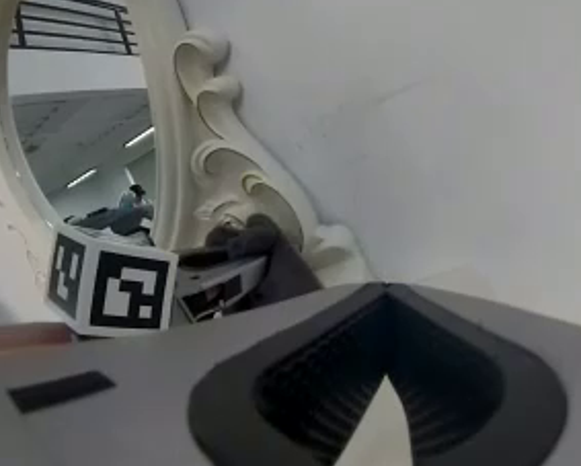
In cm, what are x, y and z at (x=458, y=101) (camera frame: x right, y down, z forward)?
(19.3, -14.7, 30.1)

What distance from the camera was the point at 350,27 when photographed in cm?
29.8

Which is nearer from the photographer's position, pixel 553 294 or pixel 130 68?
pixel 553 294

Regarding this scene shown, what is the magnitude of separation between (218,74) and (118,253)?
0.260m

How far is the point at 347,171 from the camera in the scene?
38.3 cm

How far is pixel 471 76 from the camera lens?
283mm

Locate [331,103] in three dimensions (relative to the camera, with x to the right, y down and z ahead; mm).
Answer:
(44, -152, 348)

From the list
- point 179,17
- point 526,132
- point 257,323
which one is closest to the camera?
point 257,323

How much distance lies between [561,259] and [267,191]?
0.421m

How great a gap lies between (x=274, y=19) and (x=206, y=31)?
0.085m

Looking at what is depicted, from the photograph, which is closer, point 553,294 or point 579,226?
point 579,226

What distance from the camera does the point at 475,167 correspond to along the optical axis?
0.331 meters

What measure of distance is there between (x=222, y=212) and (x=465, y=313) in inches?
13.74

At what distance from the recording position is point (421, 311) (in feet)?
0.291

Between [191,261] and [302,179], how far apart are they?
166mm

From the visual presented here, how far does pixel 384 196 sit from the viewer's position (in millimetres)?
383

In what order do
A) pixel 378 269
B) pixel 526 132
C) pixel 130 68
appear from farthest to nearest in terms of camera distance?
pixel 130 68 → pixel 378 269 → pixel 526 132

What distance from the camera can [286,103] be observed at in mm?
365

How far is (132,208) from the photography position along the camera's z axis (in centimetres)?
146.7

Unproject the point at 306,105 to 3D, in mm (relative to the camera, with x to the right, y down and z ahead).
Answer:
(15, -152, 359)

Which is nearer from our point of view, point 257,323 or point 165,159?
point 257,323

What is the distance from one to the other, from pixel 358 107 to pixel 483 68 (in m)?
0.161

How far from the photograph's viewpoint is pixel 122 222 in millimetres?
1331
